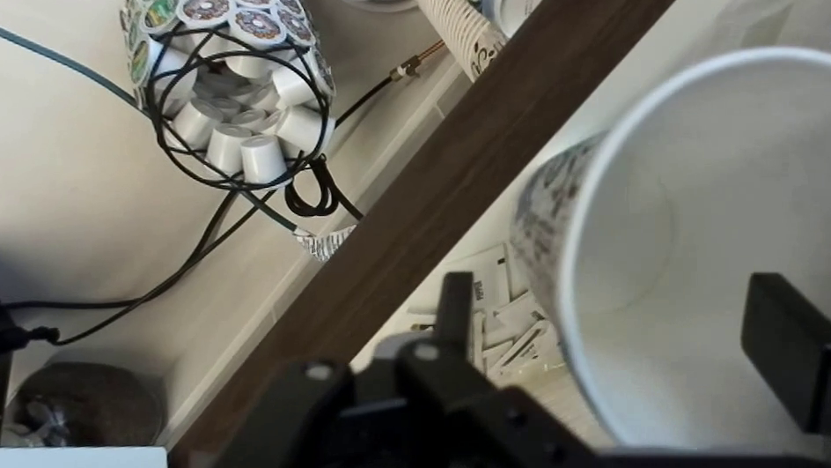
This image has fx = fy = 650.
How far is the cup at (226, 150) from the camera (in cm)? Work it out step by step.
Actual size ~ 4.9 cm
Edge pixels: (220, 170), (235, 125)
Size in the image = sqrt((235 - 220)**2 + (170 - 125)**2) = 47 px
Depth = focal length * actual size / size in the image = 650 * 4.9 / 47 = 67.8 cm
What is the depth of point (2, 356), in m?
0.869
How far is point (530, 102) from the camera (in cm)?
23.9
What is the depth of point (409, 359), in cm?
11.9
